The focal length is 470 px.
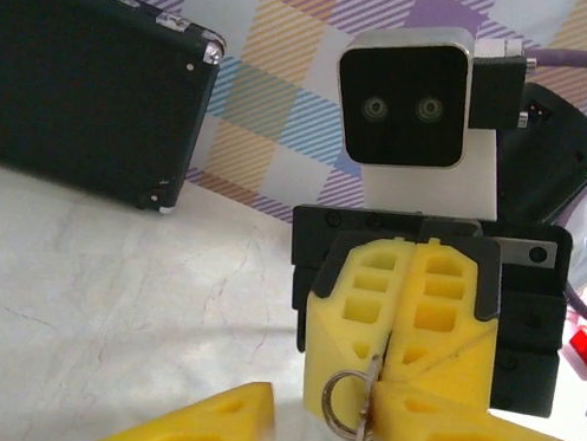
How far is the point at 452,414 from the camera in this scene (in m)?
0.073

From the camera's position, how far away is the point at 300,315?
0.187 metres

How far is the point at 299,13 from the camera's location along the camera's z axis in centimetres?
58.5

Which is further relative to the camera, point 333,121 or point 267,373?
point 333,121

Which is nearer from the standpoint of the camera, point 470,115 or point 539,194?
point 470,115

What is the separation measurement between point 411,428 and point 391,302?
5.5 cm

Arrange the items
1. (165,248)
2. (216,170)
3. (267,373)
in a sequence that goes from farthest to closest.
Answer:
(216,170)
(165,248)
(267,373)

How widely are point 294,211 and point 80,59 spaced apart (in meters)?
0.367

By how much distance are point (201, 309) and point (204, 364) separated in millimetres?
67

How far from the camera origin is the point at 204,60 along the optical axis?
450 mm

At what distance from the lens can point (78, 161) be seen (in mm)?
515

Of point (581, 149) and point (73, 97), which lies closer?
point (581, 149)

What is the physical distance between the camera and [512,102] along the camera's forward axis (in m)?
0.148

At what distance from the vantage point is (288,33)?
0.598 meters

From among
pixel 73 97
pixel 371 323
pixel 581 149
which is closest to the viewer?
pixel 371 323

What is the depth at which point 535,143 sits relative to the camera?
211 millimetres

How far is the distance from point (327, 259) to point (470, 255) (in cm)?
4.3

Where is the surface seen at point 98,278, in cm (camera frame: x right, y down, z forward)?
(-18.8, 5.6, 45.6)

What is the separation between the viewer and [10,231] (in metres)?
0.460

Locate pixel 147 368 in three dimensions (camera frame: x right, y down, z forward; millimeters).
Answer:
(-124, 126, 398)

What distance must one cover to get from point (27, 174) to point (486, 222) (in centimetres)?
52.1

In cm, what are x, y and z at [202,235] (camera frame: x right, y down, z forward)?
(-10.9, 1.9, 56.6)

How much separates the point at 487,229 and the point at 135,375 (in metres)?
0.324
